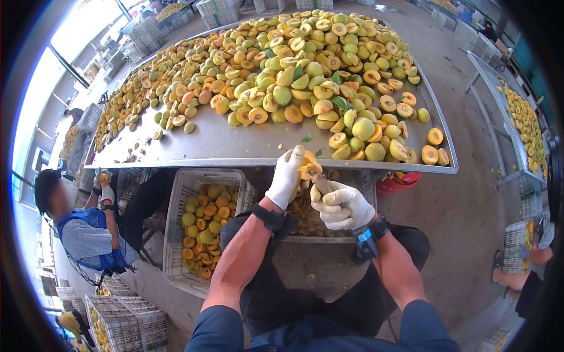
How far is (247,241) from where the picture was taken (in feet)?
1.074

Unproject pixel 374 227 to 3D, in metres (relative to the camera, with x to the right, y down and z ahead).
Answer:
(0.172, 0.090, 0.320)

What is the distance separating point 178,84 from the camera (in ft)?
2.098

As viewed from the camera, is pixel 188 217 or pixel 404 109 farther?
pixel 188 217

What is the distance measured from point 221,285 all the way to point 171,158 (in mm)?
538

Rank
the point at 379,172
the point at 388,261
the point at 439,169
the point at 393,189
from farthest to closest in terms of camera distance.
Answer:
the point at 393,189
the point at 379,172
the point at 439,169
the point at 388,261

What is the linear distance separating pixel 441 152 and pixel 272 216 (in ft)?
1.772

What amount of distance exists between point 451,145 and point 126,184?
5.571ft

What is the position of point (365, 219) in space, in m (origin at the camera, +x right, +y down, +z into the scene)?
(0.155, 0.076, 0.335)

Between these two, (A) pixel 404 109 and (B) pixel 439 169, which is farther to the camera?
(A) pixel 404 109

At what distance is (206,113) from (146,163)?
35.1cm

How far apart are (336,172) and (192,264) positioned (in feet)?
2.623

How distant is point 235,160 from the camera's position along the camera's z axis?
1.654 feet

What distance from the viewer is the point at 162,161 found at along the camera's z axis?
1.979 ft

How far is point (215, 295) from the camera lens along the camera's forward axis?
0.858ft

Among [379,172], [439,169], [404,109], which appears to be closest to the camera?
[439,169]

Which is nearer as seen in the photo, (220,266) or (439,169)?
(220,266)

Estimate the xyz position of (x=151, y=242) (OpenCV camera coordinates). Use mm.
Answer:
(-893, 401, 879)

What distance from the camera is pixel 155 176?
834 millimetres

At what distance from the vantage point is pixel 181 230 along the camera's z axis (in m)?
0.724

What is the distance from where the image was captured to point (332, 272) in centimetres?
74.9

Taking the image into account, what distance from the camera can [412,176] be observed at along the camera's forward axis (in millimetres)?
575

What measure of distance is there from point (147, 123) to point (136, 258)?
27.80 inches
